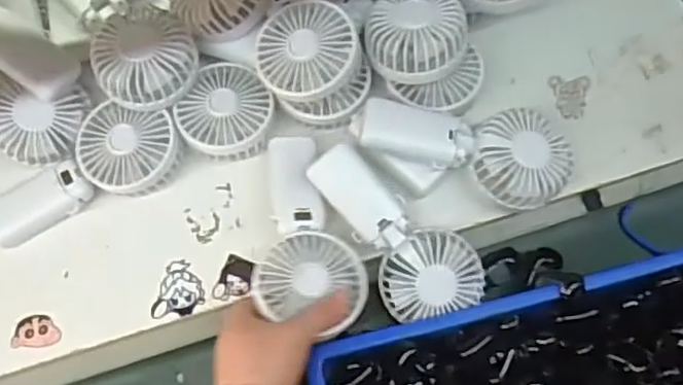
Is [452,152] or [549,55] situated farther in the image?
[549,55]

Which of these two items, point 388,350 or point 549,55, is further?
point 549,55

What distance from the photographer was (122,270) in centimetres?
58.5

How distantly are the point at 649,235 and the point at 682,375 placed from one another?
0.445ft

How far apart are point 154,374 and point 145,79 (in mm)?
250

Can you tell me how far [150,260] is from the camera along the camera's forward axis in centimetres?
58.7

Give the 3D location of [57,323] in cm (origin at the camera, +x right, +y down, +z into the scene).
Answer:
(-24.2, 11.2, 56.8)

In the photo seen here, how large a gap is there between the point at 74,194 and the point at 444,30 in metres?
0.347

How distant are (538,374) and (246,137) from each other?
1.008ft

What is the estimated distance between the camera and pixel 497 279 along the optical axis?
0.601 metres

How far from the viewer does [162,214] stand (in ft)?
1.966

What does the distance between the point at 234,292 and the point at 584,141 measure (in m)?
0.346

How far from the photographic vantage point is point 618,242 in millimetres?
603

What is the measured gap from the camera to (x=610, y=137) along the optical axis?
61.4cm

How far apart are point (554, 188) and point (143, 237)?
1.178ft

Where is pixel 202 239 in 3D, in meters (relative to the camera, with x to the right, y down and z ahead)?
(-0.124, 0.041, 0.591)

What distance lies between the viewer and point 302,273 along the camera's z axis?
0.531m

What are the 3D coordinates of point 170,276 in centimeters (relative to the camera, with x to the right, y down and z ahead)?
(-14.9, 7.3, 58.0)

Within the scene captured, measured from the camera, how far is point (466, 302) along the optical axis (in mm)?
550

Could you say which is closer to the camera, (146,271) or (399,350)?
(399,350)

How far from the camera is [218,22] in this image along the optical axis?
56.7 cm
